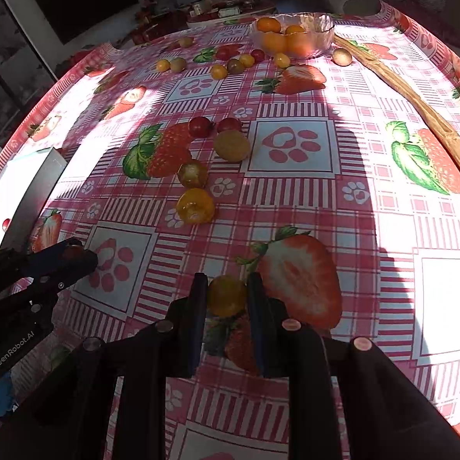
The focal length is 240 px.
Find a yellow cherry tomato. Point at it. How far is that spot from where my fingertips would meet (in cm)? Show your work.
Where the fingertips would meet: at (227, 286), depth ≈ 12.9 cm
Yellow cherry tomato: at (196, 205), depth ≈ 15.1 cm
Forward = object depth - fingertip depth = 15.1 - 12.9 = 2.2 cm
Right of the fingertips ≈ -2.0 cm
Down from the fingertips ≈ -4.6 cm
Total distance = √(forward² + right² + down²) = √(2.2² + (-2.0)² + (-4.6)²) = 5.5 cm
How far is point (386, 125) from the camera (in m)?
0.166
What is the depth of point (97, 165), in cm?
24.5
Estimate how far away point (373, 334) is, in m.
0.101
